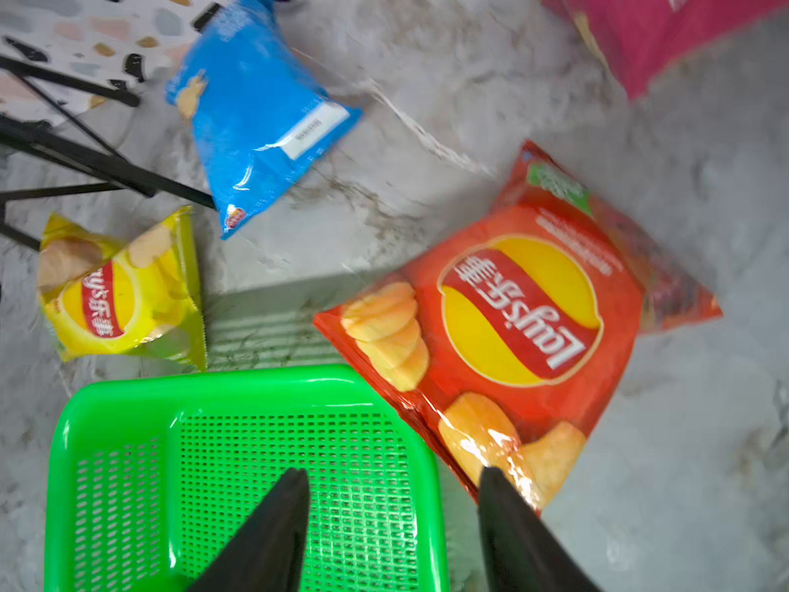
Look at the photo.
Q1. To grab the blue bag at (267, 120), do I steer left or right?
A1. left

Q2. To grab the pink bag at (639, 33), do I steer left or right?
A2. right

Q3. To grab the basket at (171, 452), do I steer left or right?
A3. left

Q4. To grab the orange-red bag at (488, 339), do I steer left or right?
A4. right

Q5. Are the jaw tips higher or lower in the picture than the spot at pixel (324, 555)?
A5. higher

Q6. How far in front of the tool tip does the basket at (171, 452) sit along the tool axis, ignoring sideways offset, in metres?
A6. 0.201 metres

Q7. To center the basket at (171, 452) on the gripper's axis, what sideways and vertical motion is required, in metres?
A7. left by 0.257 metres and down by 0.233 metres

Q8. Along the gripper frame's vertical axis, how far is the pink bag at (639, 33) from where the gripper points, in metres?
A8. up by 0.128 metres

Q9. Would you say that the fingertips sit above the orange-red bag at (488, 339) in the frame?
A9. no

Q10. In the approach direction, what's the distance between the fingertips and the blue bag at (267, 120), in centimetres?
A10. 25.9 centimetres

